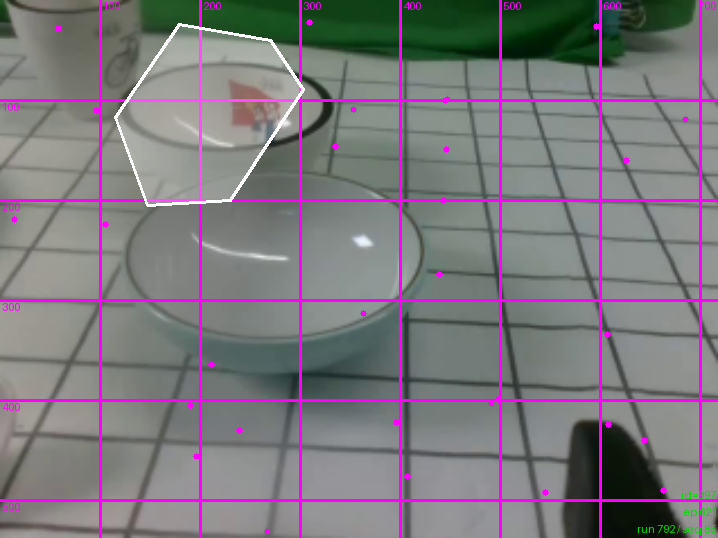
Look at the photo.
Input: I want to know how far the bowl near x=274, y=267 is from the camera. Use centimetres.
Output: roughly 38.7 cm
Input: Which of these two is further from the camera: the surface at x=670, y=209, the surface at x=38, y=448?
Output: the surface at x=670, y=209
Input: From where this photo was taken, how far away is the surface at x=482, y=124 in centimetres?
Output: roughly 53.2 cm
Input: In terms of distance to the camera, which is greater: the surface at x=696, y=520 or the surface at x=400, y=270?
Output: the surface at x=400, y=270
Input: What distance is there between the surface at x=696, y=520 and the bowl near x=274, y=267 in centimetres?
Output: roughly 22.6 cm
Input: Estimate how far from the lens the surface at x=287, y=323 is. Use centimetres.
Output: roughly 35.0 cm
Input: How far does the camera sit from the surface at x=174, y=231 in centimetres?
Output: roughly 37.5 cm
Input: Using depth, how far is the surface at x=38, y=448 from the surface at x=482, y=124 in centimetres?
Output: roughly 36.2 cm
